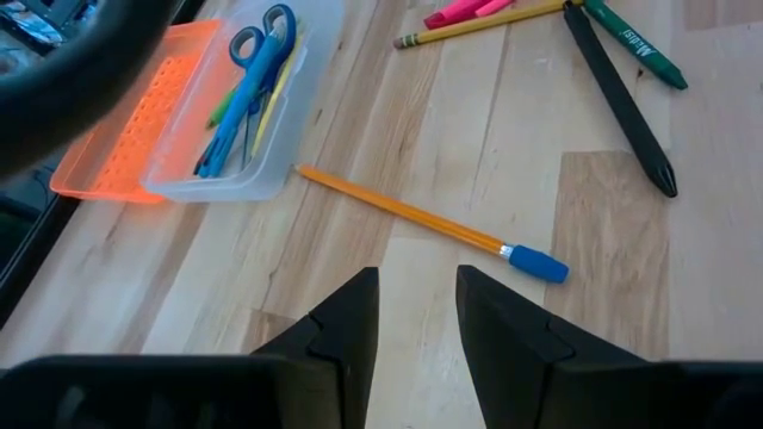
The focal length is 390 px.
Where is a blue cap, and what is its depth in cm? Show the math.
Location: (539, 263)
Endpoints: (511, 255), (567, 275)
Size in the image = √((567 − 511)² + (275 − 255)²) = 59 px
Real size ≈ 2.5 cm
Depth = focal length × real size / size in the image = 390 × 2.5 / 59 = 16.5 cm
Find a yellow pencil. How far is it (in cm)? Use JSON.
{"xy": [477, 25], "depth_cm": 27.0}
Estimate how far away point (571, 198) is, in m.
0.190
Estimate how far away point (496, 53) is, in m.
0.256
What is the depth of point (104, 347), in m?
0.298
